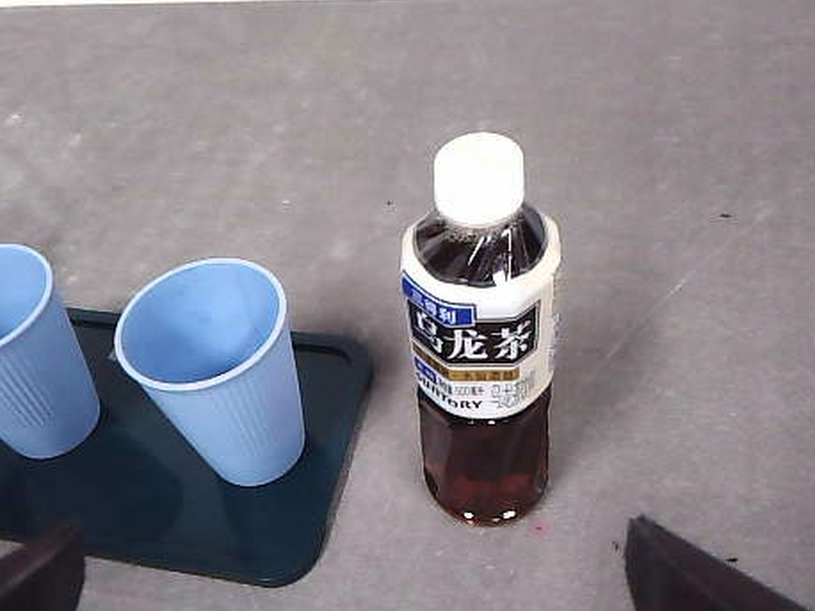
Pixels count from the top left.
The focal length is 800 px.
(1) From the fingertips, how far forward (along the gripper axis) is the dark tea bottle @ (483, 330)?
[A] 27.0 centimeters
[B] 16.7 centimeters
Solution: B
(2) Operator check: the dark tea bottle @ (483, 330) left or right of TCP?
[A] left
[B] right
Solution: B
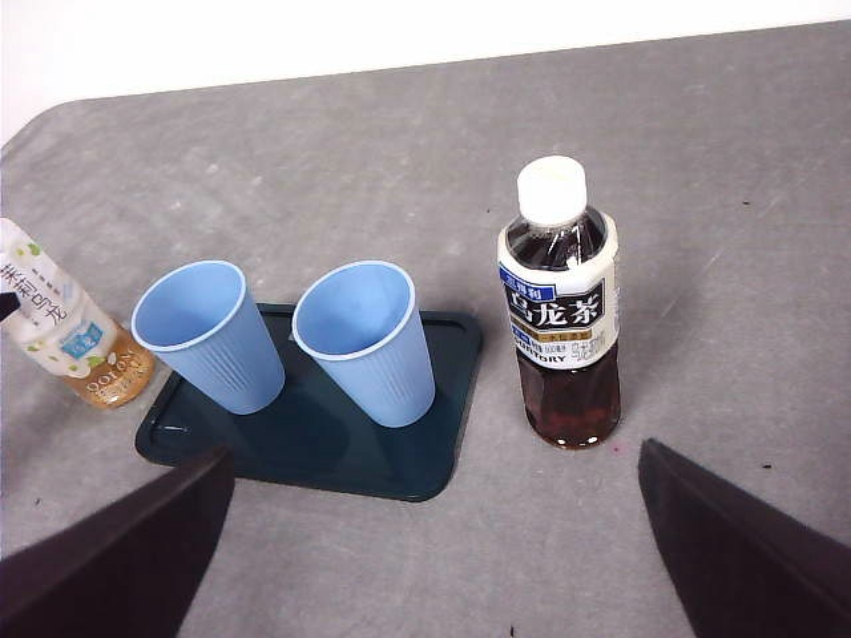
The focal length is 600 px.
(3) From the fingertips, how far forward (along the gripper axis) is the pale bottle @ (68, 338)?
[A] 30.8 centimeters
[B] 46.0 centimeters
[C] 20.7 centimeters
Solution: A
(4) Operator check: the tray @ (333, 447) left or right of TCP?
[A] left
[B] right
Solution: A
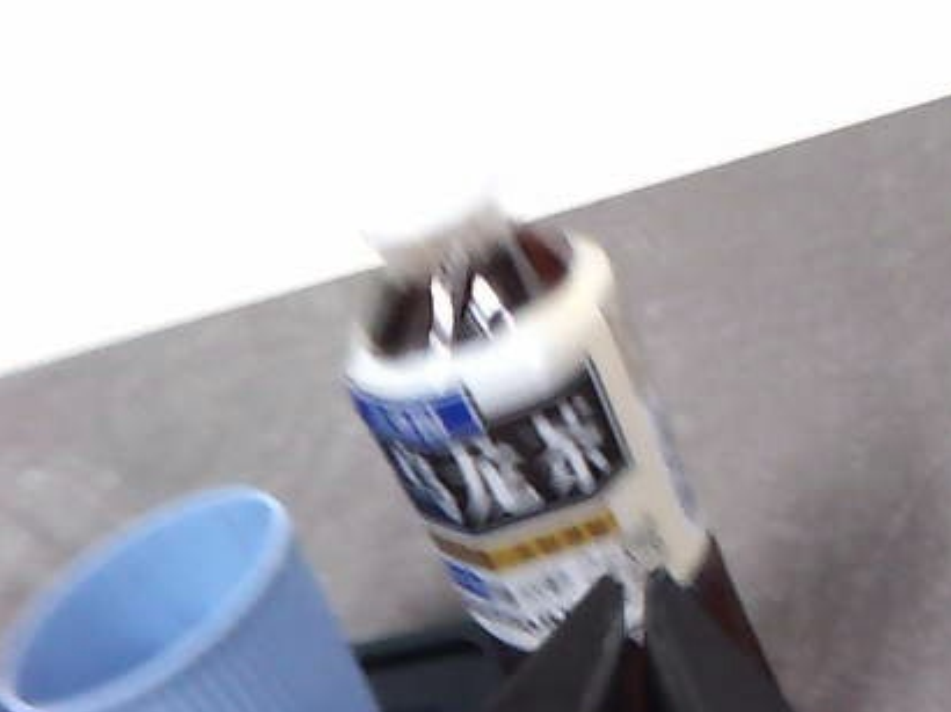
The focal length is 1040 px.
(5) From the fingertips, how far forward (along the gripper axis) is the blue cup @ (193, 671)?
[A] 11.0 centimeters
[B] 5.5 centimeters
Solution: A
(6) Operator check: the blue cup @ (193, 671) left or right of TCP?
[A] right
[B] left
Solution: B
